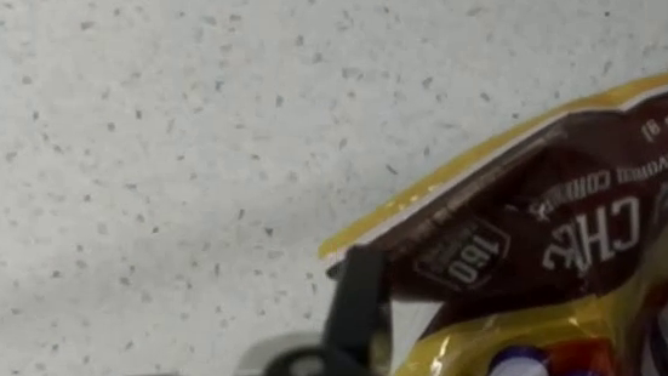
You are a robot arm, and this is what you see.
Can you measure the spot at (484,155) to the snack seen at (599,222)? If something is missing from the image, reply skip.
2.9 centimeters
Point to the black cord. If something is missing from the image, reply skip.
skip
